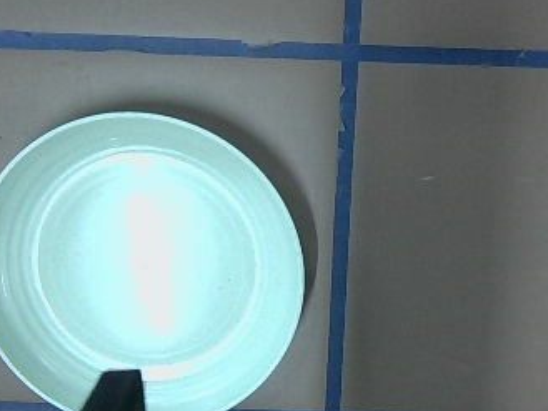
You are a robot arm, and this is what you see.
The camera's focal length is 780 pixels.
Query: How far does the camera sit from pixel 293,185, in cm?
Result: 47.4
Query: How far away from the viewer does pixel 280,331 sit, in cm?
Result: 47.8
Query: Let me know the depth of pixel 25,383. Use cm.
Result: 48.9
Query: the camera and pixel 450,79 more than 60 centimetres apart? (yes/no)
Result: no
